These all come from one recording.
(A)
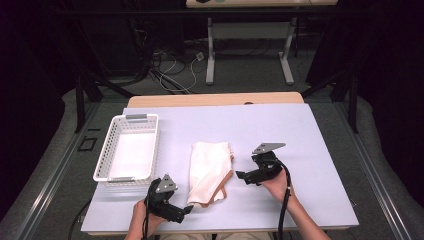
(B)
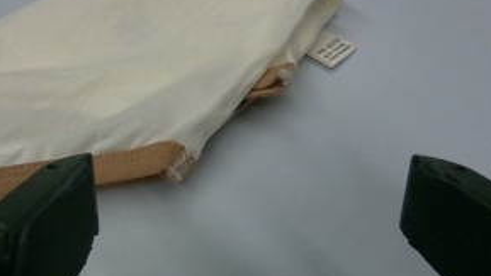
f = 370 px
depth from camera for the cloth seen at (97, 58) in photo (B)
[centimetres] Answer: 19.8 centimetres.
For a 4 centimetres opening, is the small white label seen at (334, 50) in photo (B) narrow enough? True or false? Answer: True.
